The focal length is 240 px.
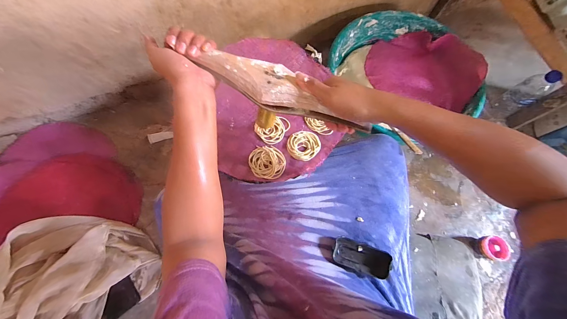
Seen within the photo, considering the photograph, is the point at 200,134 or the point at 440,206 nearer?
the point at 200,134

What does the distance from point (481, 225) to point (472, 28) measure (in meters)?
0.83

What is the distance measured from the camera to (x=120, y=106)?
814 mm

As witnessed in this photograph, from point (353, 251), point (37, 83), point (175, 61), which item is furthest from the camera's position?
point (37, 83)

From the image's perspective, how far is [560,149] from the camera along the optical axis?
774 millimetres

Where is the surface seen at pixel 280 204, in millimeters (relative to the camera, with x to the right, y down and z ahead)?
(-6, 100, 536)

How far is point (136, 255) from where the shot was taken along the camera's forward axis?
67.3cm

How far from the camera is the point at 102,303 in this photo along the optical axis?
2.069 feet

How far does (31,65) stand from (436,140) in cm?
89.4

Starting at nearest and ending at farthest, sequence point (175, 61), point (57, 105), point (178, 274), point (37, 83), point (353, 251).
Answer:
point (178, 274), point (175, 61), point (353, 251), point (37, 83), point (57, 105)

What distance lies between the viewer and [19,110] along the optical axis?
0.70m

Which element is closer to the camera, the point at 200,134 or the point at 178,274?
the point at 178,274

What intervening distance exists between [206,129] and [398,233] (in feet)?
1.44

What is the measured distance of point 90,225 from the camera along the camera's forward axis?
645 millimetres

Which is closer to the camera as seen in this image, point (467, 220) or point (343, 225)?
point (343, 225)

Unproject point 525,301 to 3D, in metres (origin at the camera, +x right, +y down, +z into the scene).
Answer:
(0.234, 0.137, 0.235)

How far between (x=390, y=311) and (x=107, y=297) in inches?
27.37

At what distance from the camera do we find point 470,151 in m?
0.30

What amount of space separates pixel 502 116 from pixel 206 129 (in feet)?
3.14

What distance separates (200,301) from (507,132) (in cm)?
39.0

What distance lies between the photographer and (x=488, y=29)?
96.9 centimetres

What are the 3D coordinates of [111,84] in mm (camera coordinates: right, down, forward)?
(-521, -226, 733)

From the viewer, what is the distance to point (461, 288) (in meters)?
0.60
